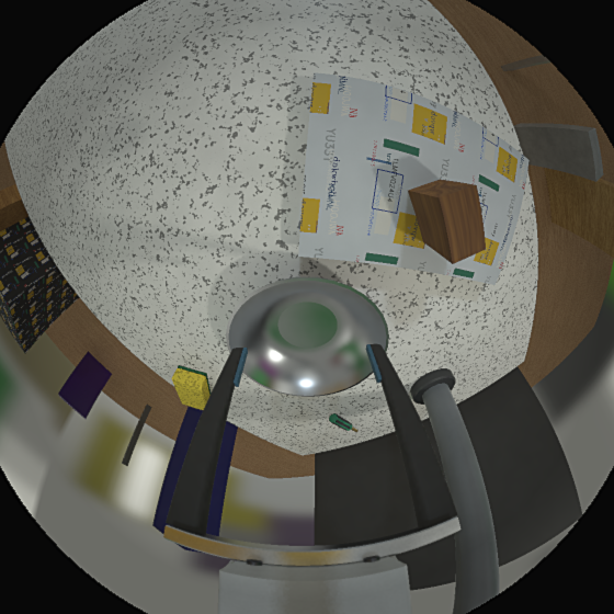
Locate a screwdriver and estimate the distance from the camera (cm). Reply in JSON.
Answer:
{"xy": [341, 422], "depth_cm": 38.1}

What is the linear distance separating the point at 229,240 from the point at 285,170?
0.089 metres

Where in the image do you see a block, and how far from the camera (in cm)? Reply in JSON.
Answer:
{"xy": [450, 218], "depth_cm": 11.3}

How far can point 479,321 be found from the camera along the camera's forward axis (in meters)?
0.258

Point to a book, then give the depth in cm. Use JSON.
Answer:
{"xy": [391, 159], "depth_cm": 13.5}

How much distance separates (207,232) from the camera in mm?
197

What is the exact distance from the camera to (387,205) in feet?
0.516

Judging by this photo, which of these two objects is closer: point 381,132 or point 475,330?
point 381,132

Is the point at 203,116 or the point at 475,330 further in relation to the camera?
the point at 475,330

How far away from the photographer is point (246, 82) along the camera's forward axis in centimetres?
11.2

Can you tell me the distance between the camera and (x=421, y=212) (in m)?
0.144

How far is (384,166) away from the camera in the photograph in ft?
0.454

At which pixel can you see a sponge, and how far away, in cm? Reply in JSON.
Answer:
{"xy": [192, 386], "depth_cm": 29.8}

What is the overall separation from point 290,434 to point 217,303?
0.385 metres

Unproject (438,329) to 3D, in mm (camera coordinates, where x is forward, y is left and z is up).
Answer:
(266, -186, -32)

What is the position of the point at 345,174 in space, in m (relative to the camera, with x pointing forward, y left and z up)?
(0.145, -0.031, 0.104)

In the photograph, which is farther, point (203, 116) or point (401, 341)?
point (401, 341)

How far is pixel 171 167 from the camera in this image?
15.4cm

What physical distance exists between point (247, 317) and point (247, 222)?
10.0 centimetres

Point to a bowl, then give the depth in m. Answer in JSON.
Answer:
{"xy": [307, 336], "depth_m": 0.267}

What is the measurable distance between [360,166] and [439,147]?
77 millimetres

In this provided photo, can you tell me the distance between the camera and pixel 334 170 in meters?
0.143
